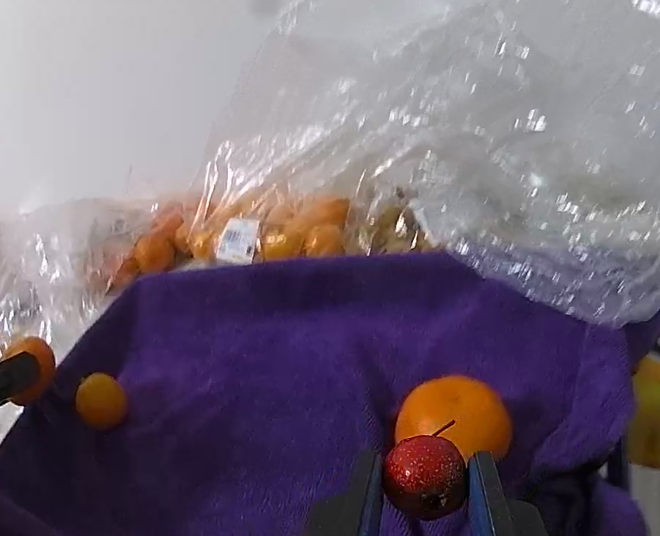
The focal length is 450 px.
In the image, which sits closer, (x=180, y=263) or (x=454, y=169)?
(x=454, y=169)

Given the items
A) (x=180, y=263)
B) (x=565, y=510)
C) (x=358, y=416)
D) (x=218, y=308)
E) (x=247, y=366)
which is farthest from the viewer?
(x=180, y=263)

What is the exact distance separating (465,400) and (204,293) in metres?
0.218

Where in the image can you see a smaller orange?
[102, 401]

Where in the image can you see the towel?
[270, 379]

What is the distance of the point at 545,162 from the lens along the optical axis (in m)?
0.232

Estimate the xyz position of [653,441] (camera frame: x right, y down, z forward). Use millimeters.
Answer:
(134, 69, 142)

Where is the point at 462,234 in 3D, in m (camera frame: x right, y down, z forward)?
(0.072, -0.020, 0.242)

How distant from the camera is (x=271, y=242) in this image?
13.73 inches

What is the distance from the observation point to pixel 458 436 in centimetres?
14.1

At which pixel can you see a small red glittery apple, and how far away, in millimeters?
(424, 478), 100 millimeters

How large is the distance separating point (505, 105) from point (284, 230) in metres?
0.186

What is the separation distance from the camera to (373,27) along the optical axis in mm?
363

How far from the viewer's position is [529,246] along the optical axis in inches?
8.51

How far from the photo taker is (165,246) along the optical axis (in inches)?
17.55

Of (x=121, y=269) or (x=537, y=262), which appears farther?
(x=121, y=269)

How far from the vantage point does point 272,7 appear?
0.386 metres

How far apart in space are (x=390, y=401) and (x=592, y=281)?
109 mm

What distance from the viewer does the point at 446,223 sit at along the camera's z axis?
0.263m

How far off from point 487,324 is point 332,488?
0.364 feet
